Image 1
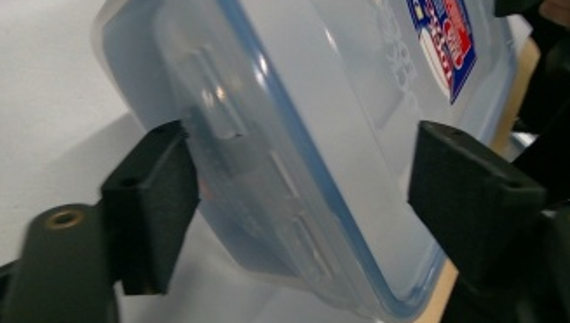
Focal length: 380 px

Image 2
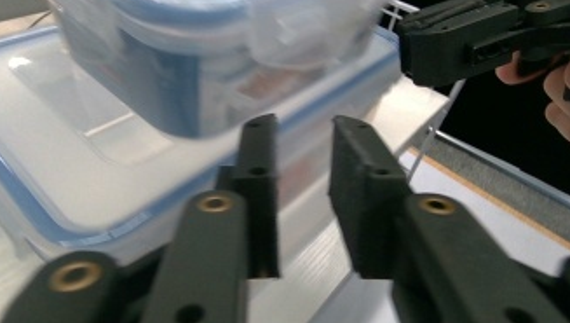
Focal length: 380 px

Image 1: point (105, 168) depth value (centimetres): 14.3
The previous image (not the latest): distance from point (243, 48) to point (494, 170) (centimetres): 5.8
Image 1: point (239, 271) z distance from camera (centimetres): 14.9
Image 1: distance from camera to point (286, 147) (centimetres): 8.5
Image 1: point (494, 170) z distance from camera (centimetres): 7.9
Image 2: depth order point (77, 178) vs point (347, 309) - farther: point (347, 309)
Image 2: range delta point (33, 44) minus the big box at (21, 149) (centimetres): 4.0
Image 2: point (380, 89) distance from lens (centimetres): 20.8
